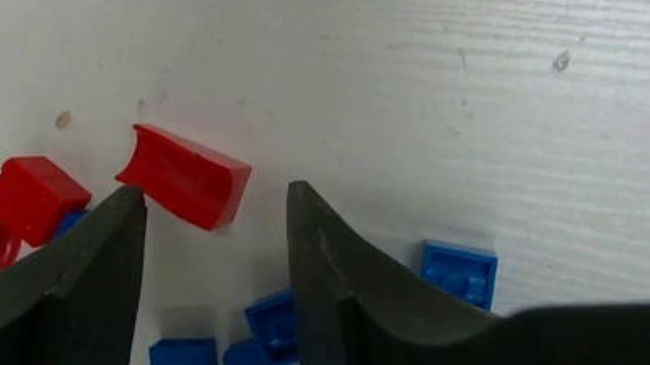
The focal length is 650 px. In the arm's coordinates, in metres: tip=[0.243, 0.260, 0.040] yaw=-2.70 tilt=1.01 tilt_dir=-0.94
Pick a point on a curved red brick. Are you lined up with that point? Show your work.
Curved red brick: pixel (186, 175)
Spot straight below the gripper: (227, 196)
Offset right in the image ≈ -0.011 m
Offset up in the image ≈ 0.005 m
Image right, in the arm's axes = (cos(yaw), sin(yaw)) = (cos(-2.70), sin(-2.70)) = (-0.904, -0.427)
Image up, in the arm's axes = (-sin(yaw), cos(yaw)) = (0.427, -0.904)
Move = offset right × image right + offset up × image up = -0.011 × (-0.904, -0.427) + 0.005 × (0.427, -0.904) = (0.012, 0.000) m
New position = tip + move = (0.243, 0.260) + (0.012, 0.000) = (0.255, 0.260) m
Distance to move = √(0.012² + 0.000²) = 0.012 m
Lined up (within 0.02 m)? 0.012 < 0.02, so yes
